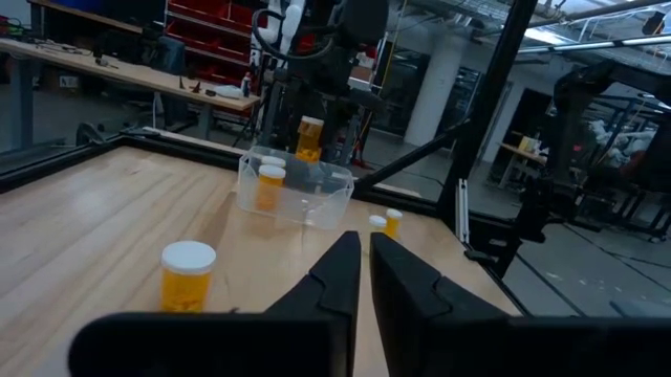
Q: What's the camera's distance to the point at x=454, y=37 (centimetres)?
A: 493.2 cm.
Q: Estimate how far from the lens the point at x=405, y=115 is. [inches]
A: The depth is 201.7 in.
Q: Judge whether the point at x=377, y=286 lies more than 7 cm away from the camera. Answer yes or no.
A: yes
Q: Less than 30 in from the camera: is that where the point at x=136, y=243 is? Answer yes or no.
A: yes
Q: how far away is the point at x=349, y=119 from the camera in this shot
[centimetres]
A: It's 52.5 cm away.
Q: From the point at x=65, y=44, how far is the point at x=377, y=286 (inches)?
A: 135.4 in or so.
